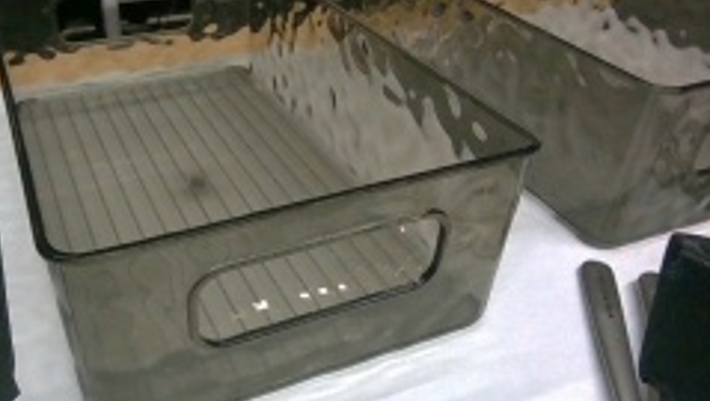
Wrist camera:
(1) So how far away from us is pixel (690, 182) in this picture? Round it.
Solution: The camera is 30 centimetres from pixel (690, 182).
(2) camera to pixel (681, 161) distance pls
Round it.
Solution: Approximately 29 centimetres.
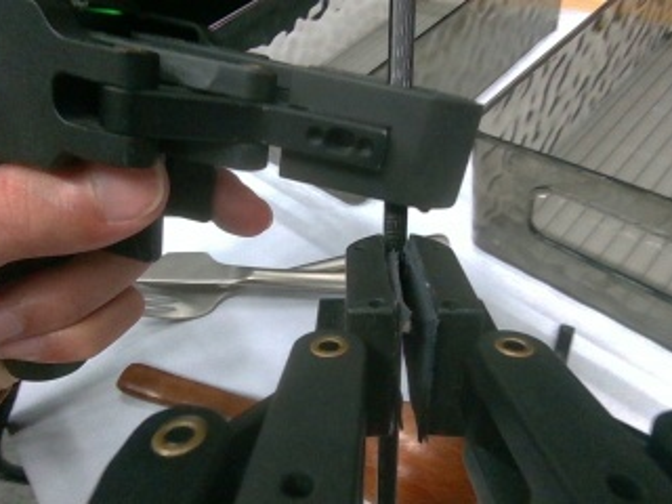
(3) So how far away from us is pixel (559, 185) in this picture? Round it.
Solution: The camera is 18 centimetres from pixel (559, 185).
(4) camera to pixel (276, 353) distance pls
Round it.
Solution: Approximately 23 centimetres.
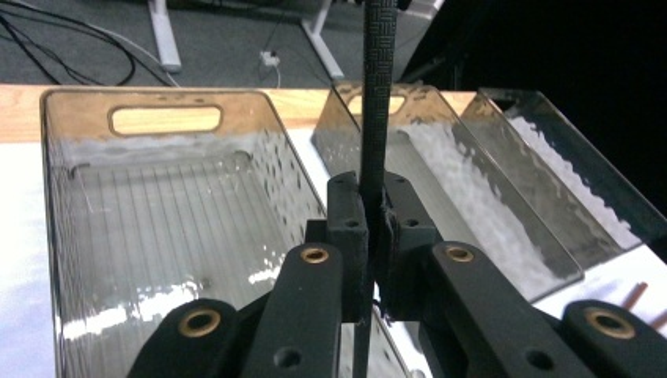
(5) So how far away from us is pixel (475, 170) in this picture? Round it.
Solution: The camera is 39 centimetres from pixel (475, 170).
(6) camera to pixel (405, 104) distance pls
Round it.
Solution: Approximately 43 centimetres.
